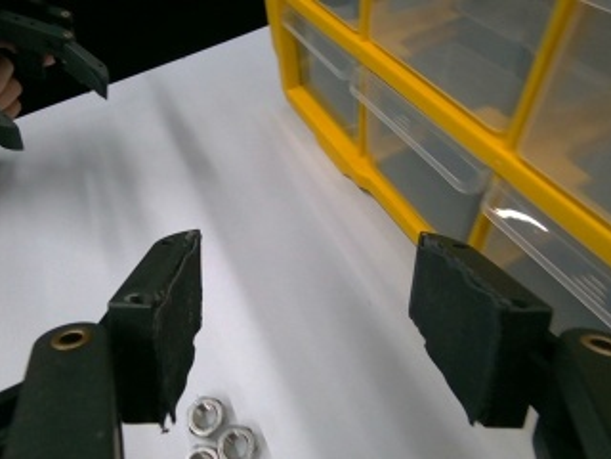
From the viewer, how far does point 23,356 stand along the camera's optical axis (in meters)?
0.273

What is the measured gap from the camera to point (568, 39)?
148mm

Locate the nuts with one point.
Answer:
(241,442)

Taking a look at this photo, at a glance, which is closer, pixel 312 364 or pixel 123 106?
pixel 312 364

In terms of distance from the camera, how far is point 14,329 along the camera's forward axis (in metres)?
0.286

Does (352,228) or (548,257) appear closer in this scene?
(548,257)

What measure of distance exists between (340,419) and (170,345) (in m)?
0.191

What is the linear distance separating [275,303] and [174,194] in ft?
0.488

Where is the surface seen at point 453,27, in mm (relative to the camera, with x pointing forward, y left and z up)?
(196, -67, 92)

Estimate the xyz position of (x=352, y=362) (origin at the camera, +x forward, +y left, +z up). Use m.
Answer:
(0.260, -0.028, -0.082)

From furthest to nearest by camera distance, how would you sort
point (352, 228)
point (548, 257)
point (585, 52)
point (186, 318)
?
point (352, 228) > point (548, 257) > point (585, 52) > point (186, 318)

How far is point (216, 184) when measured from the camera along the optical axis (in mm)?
368

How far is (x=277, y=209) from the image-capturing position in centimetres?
34.4

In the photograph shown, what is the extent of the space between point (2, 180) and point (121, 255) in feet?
0.596

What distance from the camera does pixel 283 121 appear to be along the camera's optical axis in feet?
1.372

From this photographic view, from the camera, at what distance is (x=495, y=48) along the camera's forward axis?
0.586 ft

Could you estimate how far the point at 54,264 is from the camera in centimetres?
32.2

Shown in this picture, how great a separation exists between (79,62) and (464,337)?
1.025 ft
